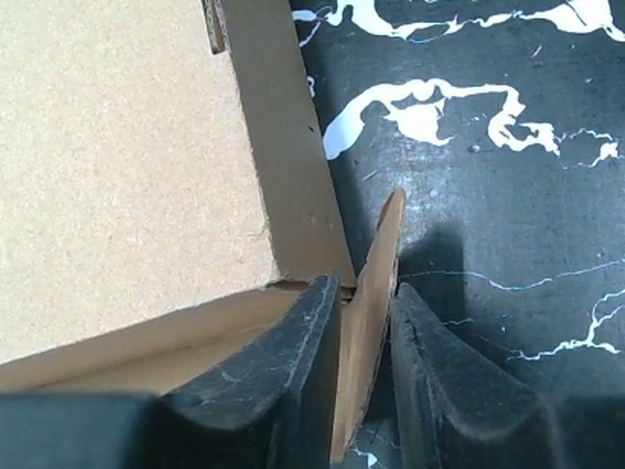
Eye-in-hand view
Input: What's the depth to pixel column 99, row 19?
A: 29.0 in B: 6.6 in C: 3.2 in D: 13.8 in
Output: B: 6.6 in
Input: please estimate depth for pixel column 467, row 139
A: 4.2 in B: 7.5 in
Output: B: 7.5 in
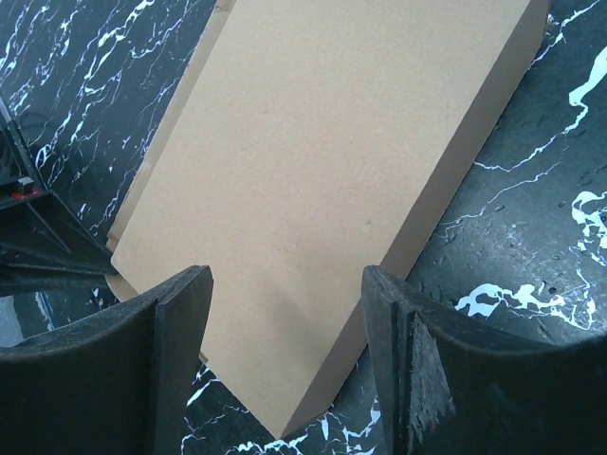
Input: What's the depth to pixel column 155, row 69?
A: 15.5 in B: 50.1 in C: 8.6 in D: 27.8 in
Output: A: 15.5 in
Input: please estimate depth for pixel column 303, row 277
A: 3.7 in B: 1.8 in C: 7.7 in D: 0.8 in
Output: C: 7.7 in
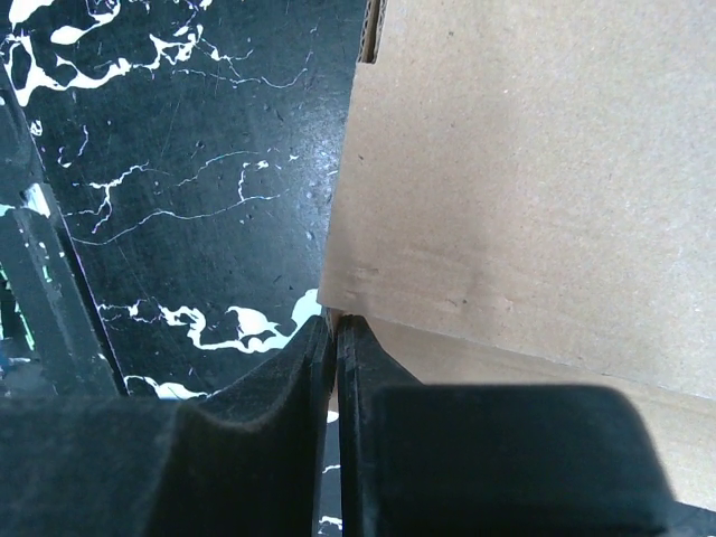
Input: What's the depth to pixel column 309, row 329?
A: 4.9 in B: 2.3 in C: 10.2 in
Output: A: 4.9 in
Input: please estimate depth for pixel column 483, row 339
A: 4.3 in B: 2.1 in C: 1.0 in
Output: A: 4.3 in
